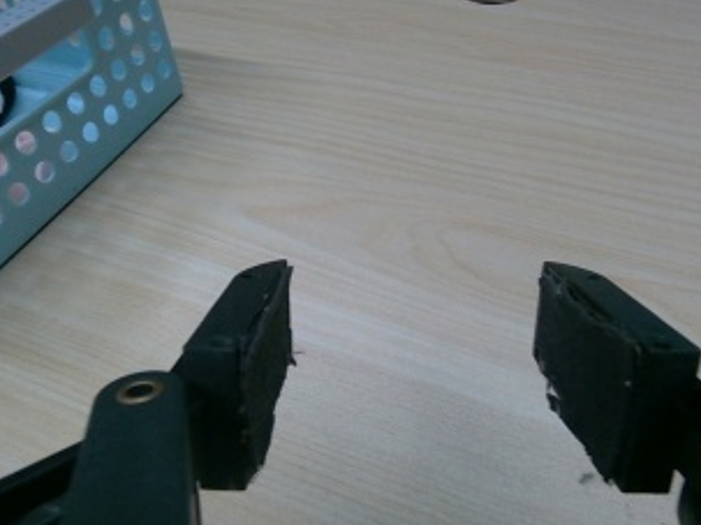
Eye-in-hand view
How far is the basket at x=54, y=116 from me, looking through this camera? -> 22.1 cm.
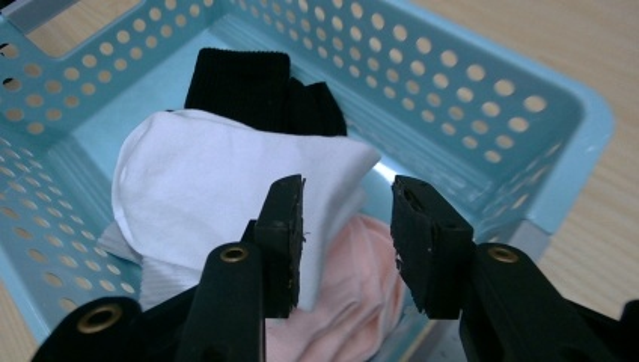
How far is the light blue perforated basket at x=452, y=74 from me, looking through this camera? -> 16.9 cm.
